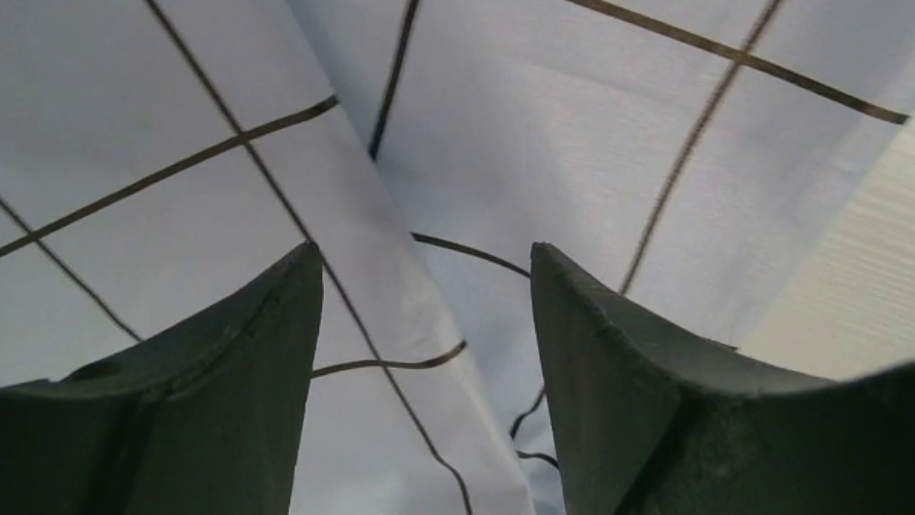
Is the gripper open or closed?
The gripper is open.
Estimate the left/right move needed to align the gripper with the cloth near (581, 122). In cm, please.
Maybe 4.2 cm right.
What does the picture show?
A close-up from a gripper's camera shows two dark fingers over a folded white cloth with dark grid lines, with a pale surface at the right.
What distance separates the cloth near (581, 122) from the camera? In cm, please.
15.8 cm from the camera.
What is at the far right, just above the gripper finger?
It is a pale, cream-coloured surface.
